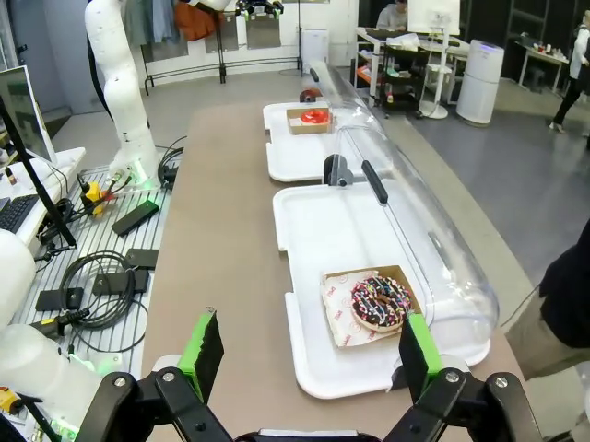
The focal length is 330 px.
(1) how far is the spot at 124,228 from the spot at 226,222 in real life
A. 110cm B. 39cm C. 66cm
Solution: B.
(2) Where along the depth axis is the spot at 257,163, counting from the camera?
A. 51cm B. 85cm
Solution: B.
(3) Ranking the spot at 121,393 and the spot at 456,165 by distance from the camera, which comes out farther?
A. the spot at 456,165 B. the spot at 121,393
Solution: A.
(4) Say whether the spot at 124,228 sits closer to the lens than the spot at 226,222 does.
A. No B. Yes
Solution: A.
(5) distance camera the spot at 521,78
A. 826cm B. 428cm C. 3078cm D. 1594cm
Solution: B.
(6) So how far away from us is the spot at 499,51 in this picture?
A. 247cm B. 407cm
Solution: A.
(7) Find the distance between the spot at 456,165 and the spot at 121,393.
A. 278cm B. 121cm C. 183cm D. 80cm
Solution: A.
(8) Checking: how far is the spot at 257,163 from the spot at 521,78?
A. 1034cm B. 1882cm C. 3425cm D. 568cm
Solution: D.
